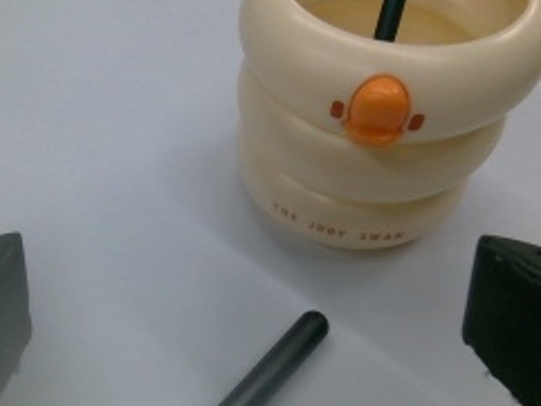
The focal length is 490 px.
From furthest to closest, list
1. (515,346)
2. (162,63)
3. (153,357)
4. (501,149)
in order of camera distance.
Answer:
(162,63), (501,149), (153,357), (515,346)

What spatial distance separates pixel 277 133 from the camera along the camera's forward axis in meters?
0.184

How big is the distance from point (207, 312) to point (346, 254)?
0.219 ft

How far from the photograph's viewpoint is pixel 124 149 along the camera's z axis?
24.6 centimetres

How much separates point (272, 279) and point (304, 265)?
15 millimetres

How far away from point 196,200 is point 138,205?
28 millimetres

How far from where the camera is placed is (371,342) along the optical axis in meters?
0.195

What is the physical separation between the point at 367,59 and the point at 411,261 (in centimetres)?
10.5

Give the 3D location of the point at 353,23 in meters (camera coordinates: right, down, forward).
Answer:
(0.035, -0.078, 0.221)

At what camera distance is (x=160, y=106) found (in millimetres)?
266

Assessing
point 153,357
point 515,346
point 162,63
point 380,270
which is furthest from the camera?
point 162,63

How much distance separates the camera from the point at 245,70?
19.5cm

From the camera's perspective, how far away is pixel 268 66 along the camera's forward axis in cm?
16.4

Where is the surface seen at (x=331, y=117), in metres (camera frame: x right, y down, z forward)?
(0.018, -0.026, 0.157)

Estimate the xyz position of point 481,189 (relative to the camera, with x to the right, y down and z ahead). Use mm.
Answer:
(99, -6, 247)

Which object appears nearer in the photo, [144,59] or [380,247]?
[380,247]

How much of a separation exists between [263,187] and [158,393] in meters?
0.093

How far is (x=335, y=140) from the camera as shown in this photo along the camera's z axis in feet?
0.558

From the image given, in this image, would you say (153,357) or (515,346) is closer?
(515,346)

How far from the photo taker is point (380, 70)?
0.145 meters

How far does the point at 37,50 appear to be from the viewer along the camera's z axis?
29.0 centimetres

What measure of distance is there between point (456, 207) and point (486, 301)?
0.155m
